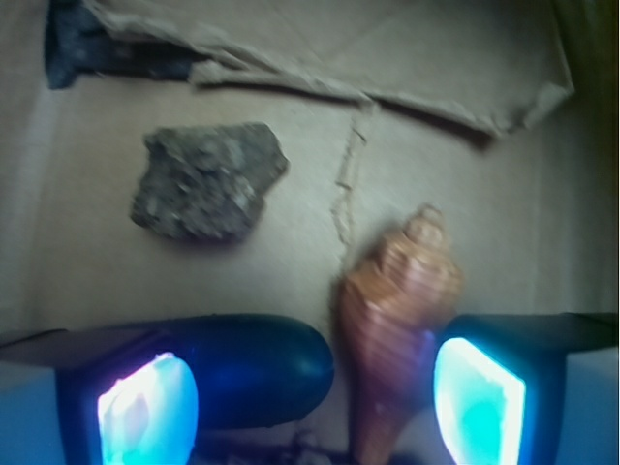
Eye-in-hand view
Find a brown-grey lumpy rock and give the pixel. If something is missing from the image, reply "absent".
(208, 178)
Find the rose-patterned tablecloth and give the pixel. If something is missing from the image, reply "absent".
absent
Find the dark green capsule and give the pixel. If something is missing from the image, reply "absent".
(257, 368)
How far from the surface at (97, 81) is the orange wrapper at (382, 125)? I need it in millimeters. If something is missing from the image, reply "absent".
absent
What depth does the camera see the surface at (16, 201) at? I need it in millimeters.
94 millimetres
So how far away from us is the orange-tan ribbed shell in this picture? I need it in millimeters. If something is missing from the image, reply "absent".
73 millimetres
